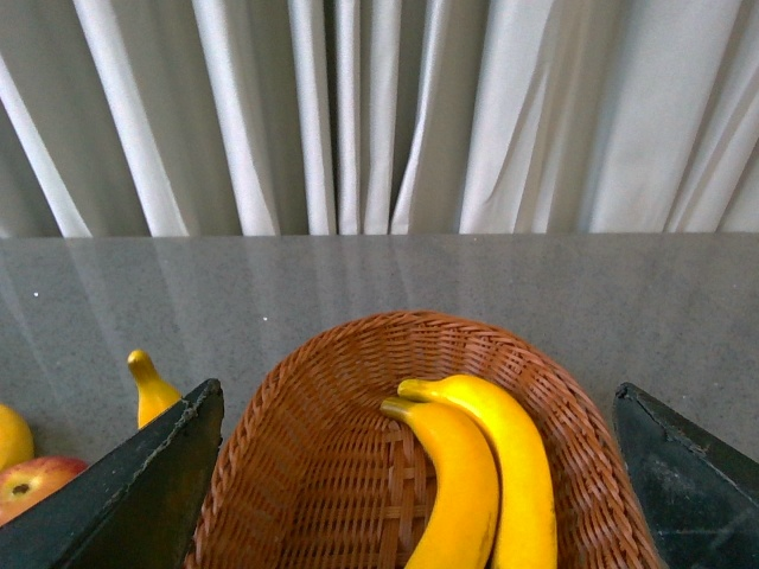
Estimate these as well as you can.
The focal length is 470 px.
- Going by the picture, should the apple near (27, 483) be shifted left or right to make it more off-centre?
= left
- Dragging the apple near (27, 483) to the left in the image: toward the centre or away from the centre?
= away from the centre
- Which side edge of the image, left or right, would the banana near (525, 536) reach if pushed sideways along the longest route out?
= left
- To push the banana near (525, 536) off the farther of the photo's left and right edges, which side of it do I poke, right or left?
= right
